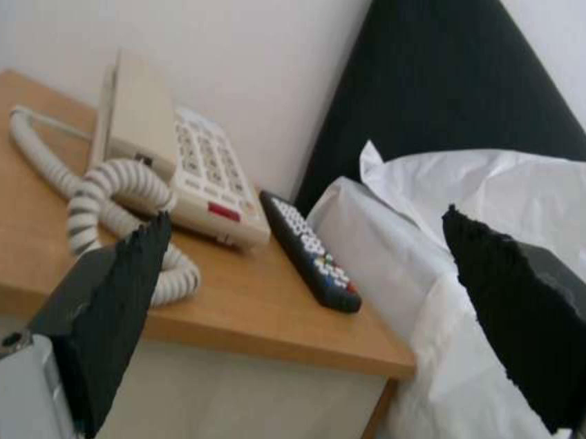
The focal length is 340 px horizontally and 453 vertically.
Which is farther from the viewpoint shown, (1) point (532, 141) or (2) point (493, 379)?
(1) point (532, 141)

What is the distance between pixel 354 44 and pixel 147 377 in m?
0.484

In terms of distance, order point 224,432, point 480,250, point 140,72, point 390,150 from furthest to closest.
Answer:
point 390,150
point 140,72
point 224,432
point 480,250

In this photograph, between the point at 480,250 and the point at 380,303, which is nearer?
the point at 480,250

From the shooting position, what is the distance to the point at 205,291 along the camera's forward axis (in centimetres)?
22.1

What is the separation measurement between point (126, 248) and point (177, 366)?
0.454ft

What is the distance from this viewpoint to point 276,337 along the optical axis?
0.746 ft

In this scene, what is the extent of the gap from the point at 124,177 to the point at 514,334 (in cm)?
17.6

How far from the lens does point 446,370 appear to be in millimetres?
297

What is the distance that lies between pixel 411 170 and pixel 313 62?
0.708 feet

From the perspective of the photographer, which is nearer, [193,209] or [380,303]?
[193,209]

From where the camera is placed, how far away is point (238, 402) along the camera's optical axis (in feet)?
0.819

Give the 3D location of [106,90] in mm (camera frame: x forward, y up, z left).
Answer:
(311, 91, 175)

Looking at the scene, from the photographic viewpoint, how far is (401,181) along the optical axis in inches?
22.70

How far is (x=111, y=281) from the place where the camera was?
8.2 cm

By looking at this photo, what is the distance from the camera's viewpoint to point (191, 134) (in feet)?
1.113

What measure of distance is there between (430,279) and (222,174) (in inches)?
8.93

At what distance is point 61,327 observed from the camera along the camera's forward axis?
0.221 feet

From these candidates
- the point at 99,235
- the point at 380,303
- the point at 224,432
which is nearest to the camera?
the point at 99,235

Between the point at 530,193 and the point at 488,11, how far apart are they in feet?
0.953

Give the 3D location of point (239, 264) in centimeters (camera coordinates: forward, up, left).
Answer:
(28.0, -2.8, 4.5)

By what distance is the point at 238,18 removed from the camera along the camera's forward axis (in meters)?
0.471

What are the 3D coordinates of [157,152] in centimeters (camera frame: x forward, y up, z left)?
(23.2, 3.5, 9.5)
